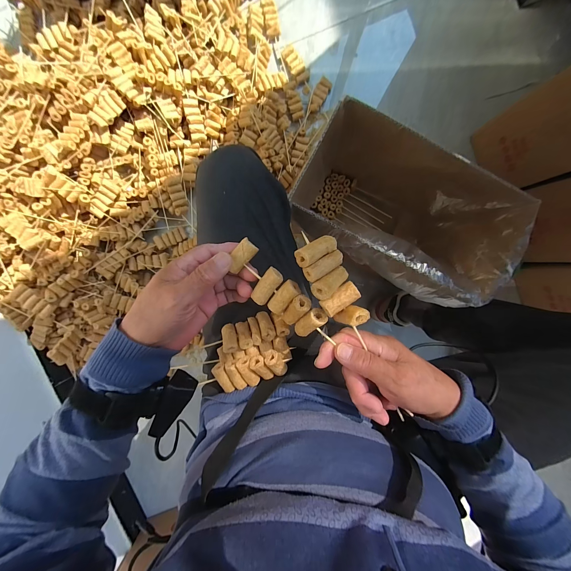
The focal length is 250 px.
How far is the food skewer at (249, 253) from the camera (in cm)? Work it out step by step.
Edge pixels: (232, 250), (335, 345)
Real size ≈ 14.5 cm
Apparent size = √((335 − 232)² + (345 − 250)²) = 140 px
Distance from the camera = focal length × real size ÷ apparent size = 250 × 14.5 ÷ 140 = 25.9 cm
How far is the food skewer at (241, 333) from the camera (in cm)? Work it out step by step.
Edge pixels: (203, 344), (287, 342)
Real size ≈ 11.1 cm
Apparent size = √((287 − 203)² + (344 − 342)²) = 84 px
Distance from the camera = focal length × real size ÷ apparent size = 250 × 11.1 ÷ 84 = 33.0 cm
